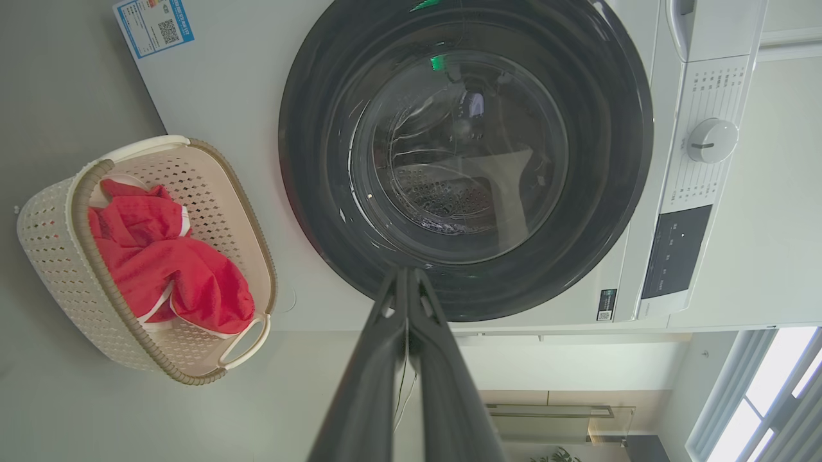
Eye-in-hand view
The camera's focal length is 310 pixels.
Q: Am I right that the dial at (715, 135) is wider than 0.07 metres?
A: No.
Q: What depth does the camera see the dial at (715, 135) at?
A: 33.9 centimetres.
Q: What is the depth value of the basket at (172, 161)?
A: 37.7 centimetres.
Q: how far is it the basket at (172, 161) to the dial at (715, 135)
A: 64.1 centimetres.
